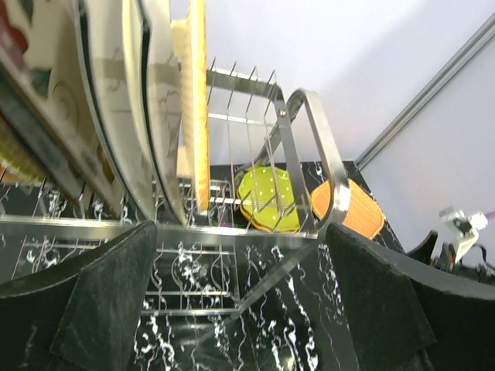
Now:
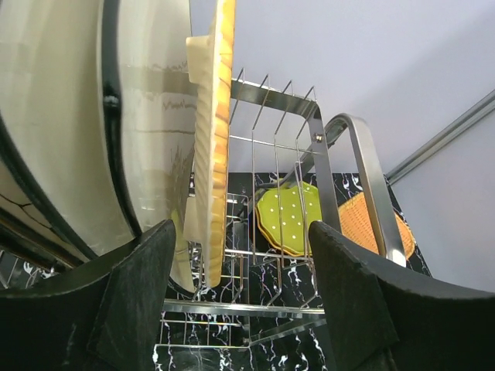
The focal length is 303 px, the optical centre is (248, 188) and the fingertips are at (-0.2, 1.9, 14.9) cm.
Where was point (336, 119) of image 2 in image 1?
[294, 94]
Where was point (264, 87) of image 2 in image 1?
[234, 74]
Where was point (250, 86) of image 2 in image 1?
[221, 75]
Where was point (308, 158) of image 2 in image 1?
[275, 135]
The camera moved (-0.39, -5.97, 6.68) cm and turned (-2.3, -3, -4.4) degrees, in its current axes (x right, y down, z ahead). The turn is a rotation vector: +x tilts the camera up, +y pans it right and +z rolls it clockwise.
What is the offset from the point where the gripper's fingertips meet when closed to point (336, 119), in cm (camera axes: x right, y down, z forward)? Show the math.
In image 1: (294, 94)
Lens distortion: small
With the camera's turn undone = (294, 94) rotated by (2.3, 3, 4.4) degrees = (319, 84)
Shift in y = 84 - 119 = -35 px
Pixels from centre = 84 - 188 = -104 px
Depth = (focal length · move down - pixels from centre · move ahead) / shift = (303 · (-5.97) - (-104) · 6.68) / (-35) = (-1808.91 - (-694.72)) / (-35) = -1114.19 / (-35) = 31.8 cm
Right of the camera = (x - centre x) · depth / focal length = (336 - 248) · 31.8 / 303 = 9.2 cm
Down from the camera = (y - centre y) · depth / focal length = (119 - 188) · 31.8 / 303 = -7.2 cm
Offset = (right, down, depth) - fingertips = (9.2, -7.2, 31.8) - (-0.2, 1.9, 14.9) = (9.4, -9.1, 16.9) cm
Between the fingers? no
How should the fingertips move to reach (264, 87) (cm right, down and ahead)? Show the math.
In image 1: (234, 74)
Lens distortion: small
With the camera's turn undone = (234, 74) rotated by (2.3, 3, 4.4) degrees = (259, 60)
Shift in y = 60 - 87 = -27 px
Pixels from centre = 60 - 188 = -128 px
Depth = (focal length · move down - pixels from centre · move ahead) / shift = (303 · (-5.97) - (-128) · 6.68) / (-27) = (-1808.91 - (-855.04)) / (-27) = -953.87 / (-27) = 35.3 cm
Right of the camera = (x - centre x) · depth / focal length = (264 - 248) · 35.3 / 303 = 1.9 cm
Down from the camera = (y - centre y) · depth / focal length = (87 - 188) · 35.3 / 303 = -11.8 cm
Offset = (right, down, depth) - fingertips = (1.9, -11.8, 35.3) - (-0.2, 1.9, 14.9) = (2.1, -13.7, 20.4) cm
Between the fingers? no
